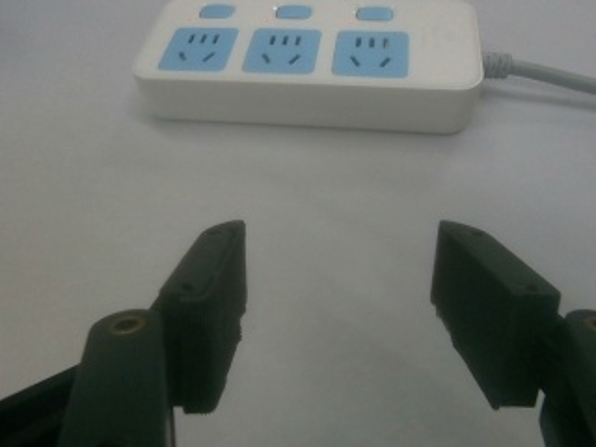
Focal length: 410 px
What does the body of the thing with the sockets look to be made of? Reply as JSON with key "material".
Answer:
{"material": "plastic"}
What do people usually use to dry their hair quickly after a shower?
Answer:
A hair dryer
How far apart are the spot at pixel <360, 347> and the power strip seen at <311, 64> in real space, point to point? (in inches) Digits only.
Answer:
5.0
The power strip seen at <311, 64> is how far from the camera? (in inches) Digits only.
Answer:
7.4
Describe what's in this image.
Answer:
A white power strip with light blue sockets and switches lies on a pale surface, with two dark gripper fingers in the foreground.
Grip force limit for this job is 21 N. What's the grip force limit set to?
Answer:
21 N
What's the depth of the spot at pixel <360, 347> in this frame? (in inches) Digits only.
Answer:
5.9
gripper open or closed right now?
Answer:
The gripper is open.
